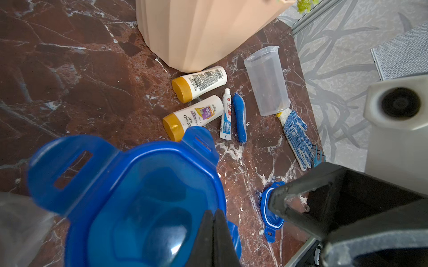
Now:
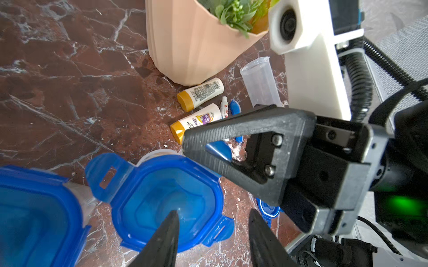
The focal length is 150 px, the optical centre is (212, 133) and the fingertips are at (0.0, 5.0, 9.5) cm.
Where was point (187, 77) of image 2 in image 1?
[186, 62]
